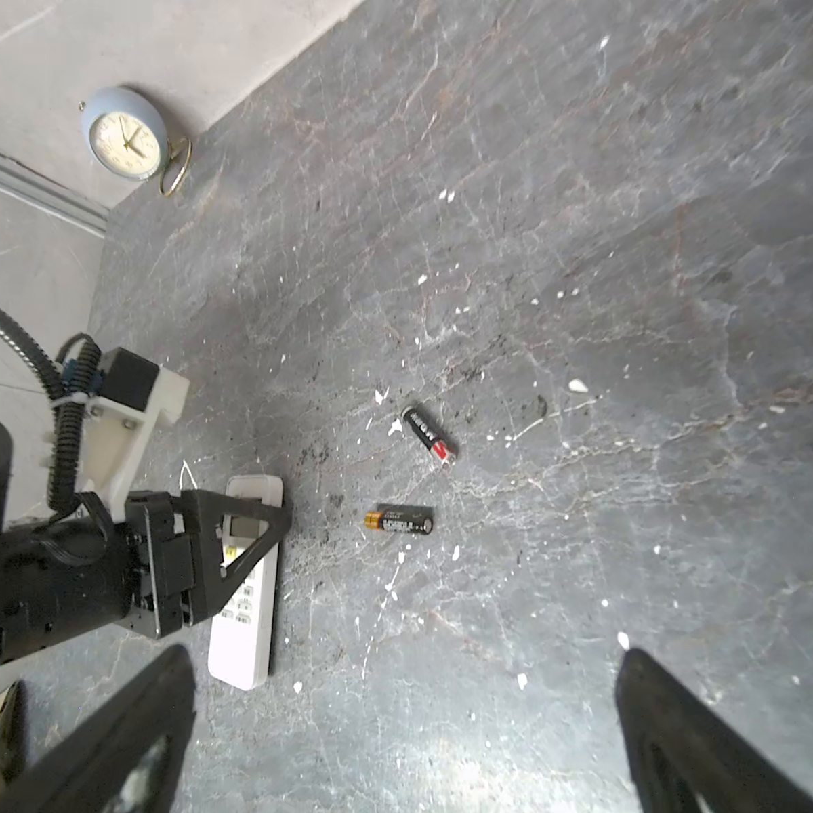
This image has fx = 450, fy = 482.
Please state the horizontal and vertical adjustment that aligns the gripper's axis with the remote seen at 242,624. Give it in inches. Go 4 in left and 7 in down.
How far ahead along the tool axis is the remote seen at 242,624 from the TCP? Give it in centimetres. 16 cm ahead.
